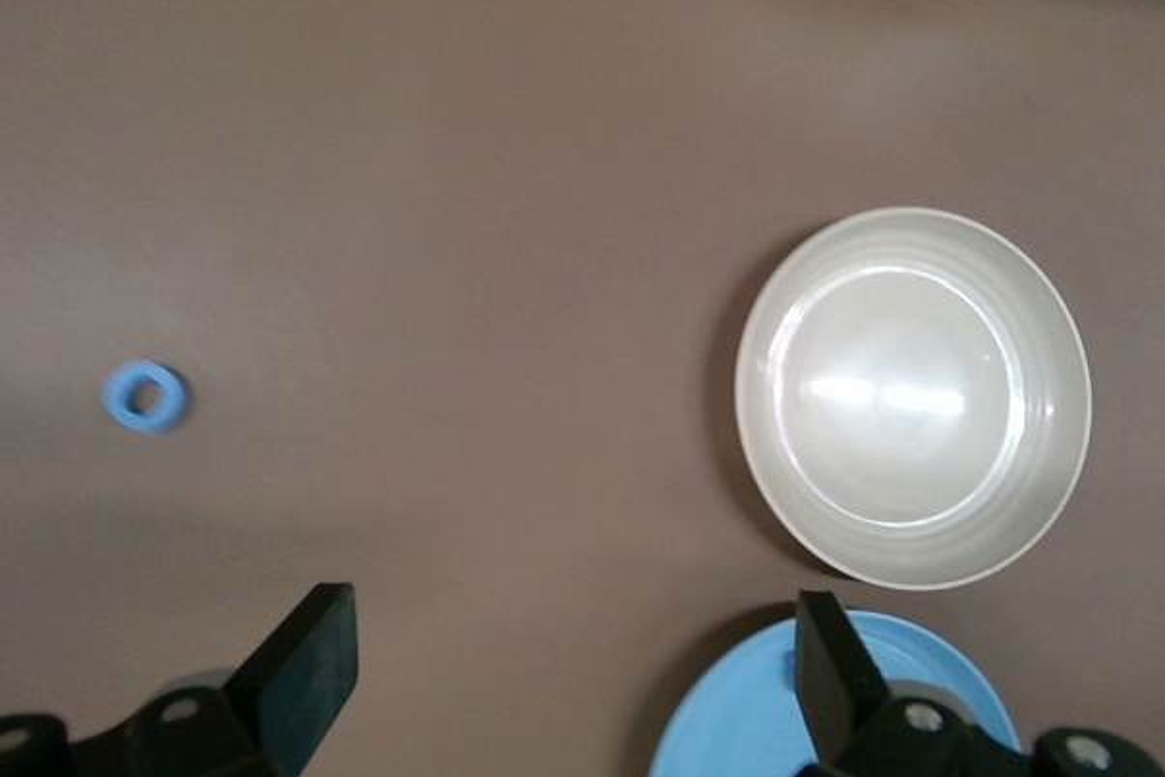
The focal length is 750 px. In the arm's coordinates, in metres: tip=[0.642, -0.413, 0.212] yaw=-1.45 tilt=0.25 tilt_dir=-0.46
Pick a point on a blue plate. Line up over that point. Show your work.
Blue plate: pixel (737, 741)
Where the gripper would land: (547, 518)
Offset right in the picture ≈ 0.093 m
Offset up in the picture ≈ -0.112 m
Picture right, in the arm's axes = (cos(yaw), sin(yaw)) = (cos(-1.45), sin(-1.45)) = (0.121, -0.993)
Picture up, in the arm's axes = (-sin(yaw), cos(yaw)) = (0.993, 0.121)
Move = offset right × picture right + offset up × picture up = 0.093 × (0.121, -0.993) + (-0.112) × (0.993, 0.121) = (-0.100, -0.106) m
Goal = tip + move = (0.642, -0.413) + (-0.100, -0.106) = (0.542, -0.519) m
Distance to move = √((-0.100)² + (-0.106)²) = 0.146 m
Lined up already (within 0.02 m)? 0.146 ≥ 0.02, so no
